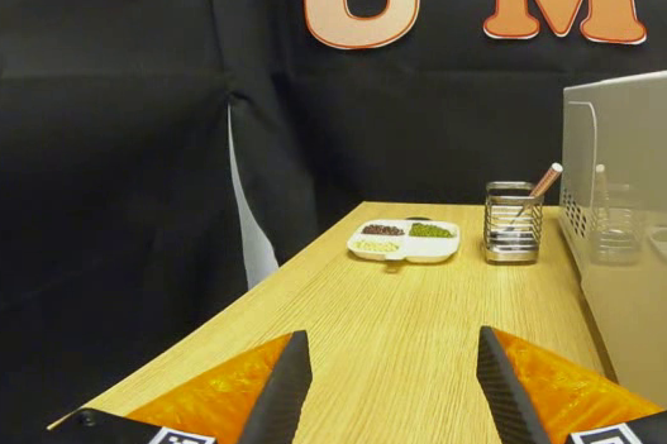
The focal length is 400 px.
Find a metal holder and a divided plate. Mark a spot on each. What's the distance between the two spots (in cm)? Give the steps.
Metal holder: pixel (513, 223), depth ~ 53.4 cm
Divided plate: pixel (405, 239), depth ~ 60.6 cm
Gap in the image plane ~ 15.0 cm
Depth gap = 60.6 - 53.4 = 7.2 cm
Straight-line distance = sqrt(gap in the image plane**2 + depth gap**2) = sqrt(15.0**2 + 7.2**2) = 16.6 cm
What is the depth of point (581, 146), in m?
0.475
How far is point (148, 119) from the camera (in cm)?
68.6
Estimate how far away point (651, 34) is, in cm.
71.8
